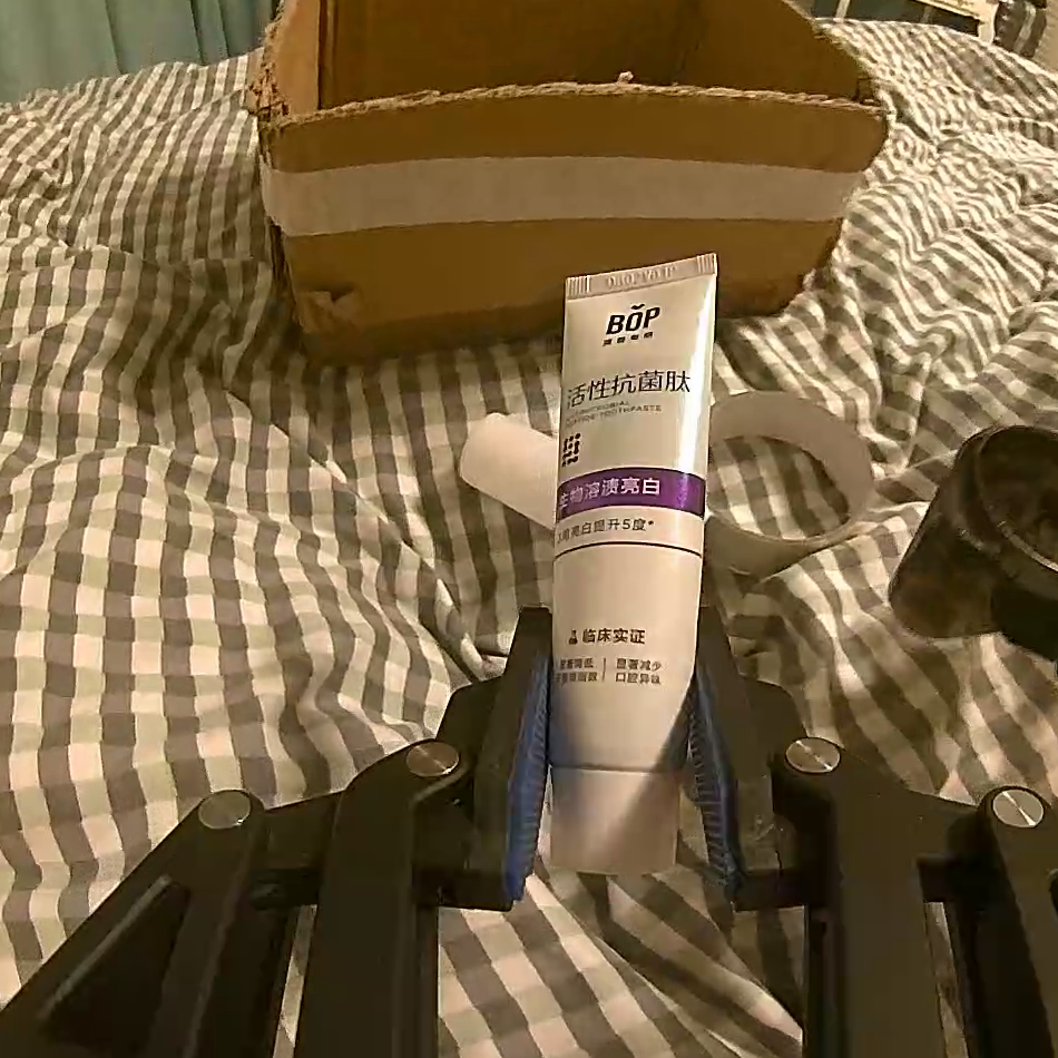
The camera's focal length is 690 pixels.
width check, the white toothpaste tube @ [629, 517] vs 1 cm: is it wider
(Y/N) Y
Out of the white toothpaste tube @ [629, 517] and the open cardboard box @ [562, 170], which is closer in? the white toothpaste tube
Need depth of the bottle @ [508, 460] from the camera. 26.0 cm
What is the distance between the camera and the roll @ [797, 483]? 30.5 cm
